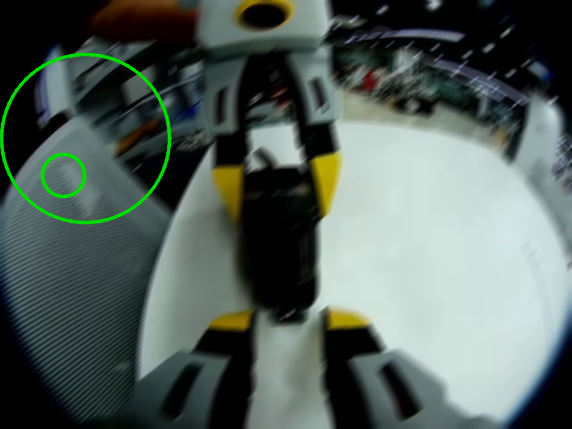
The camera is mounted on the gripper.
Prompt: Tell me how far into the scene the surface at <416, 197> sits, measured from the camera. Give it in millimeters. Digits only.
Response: 214

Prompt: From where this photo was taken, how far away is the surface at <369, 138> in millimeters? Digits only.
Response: 345

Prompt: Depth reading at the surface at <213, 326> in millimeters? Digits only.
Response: 79

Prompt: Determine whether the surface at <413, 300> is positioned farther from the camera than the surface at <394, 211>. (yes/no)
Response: no

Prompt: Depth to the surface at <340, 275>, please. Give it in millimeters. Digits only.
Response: 153

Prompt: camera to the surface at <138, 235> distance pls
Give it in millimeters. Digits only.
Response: 174

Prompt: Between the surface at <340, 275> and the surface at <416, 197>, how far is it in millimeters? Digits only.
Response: 165

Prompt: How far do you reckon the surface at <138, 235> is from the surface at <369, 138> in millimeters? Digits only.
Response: 434

